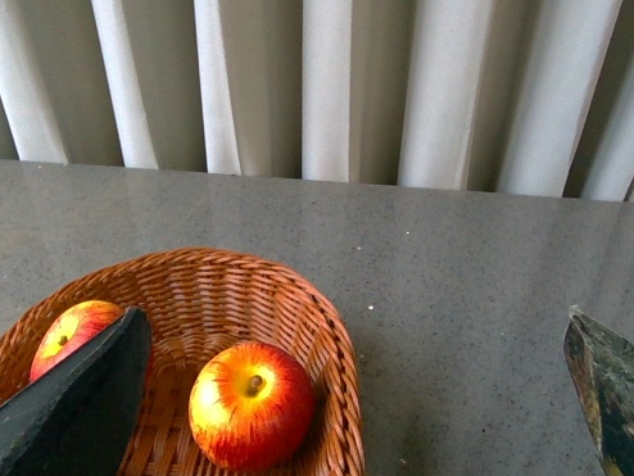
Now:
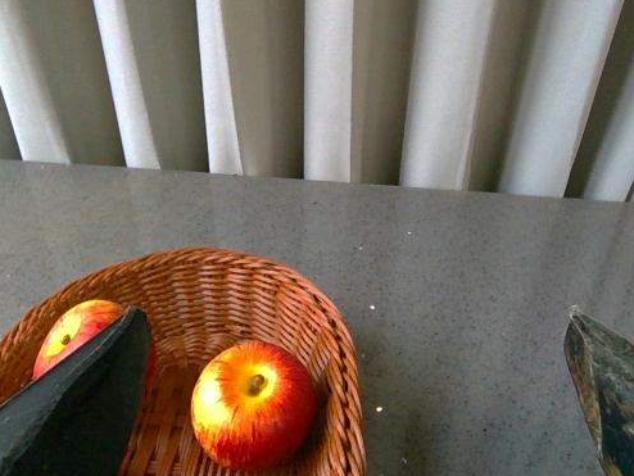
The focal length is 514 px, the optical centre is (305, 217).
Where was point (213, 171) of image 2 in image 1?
[211, 171]
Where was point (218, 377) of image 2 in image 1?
[216, 378]
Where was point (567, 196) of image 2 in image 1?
[566, 196]
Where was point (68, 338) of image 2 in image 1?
[65, 339]
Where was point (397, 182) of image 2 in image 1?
[395, 182]
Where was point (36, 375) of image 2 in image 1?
[34, 376]
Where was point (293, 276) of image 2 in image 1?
[291, 276]
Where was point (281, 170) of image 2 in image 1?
[279, 169]
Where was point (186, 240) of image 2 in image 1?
[184, 240]
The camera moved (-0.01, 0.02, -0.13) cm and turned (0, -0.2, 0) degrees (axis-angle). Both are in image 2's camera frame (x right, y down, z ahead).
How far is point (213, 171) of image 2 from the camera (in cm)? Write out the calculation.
In image 1: (211, 171)
Lens distortion: small
Without the rotation = (211, 171) rotated by (0, 0.2, 0) degrees = (213, 171)
Shift in x = 213 - 213 = 0 px, too small to triangulate
Estimated depth ~ 69.5 cm
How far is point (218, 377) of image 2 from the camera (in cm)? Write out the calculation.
In image 1: (216, 378)
Lens distortion: small
Without the rotation = (216, 378) rotated by (0, 0.2, 0) degrees = (218, 378)
Shift in y = 378 - 377 = 1 px, too small to triangulate
Estimated depth ~ 29.2 cm
